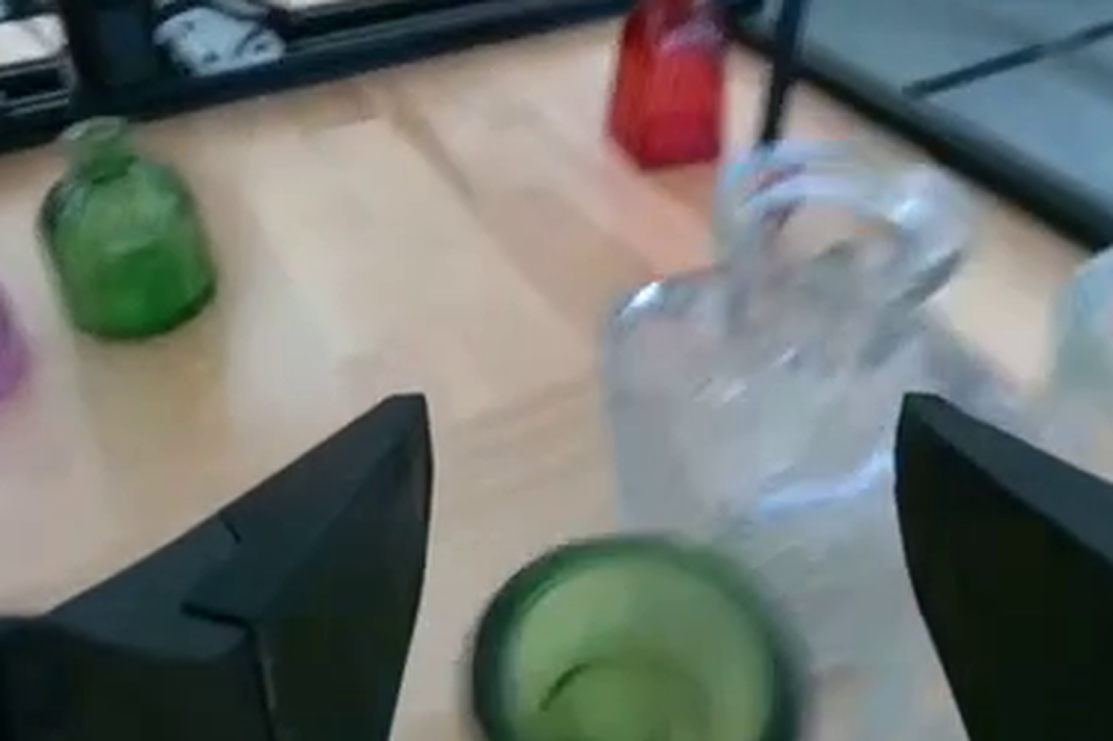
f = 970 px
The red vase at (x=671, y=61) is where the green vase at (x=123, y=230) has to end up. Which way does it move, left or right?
right

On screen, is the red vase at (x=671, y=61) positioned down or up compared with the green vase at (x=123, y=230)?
up

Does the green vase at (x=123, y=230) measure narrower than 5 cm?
no

